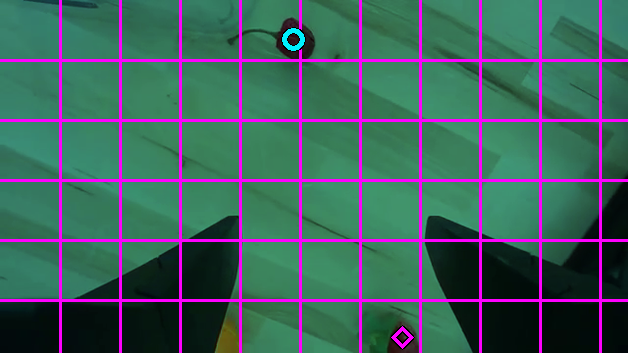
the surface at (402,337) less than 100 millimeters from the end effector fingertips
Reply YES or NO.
NO
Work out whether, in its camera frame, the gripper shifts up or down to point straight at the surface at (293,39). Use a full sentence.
In the gripper's camera frame, the direction toward the surface at (293,39) is up.
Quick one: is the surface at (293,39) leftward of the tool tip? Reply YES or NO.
YES
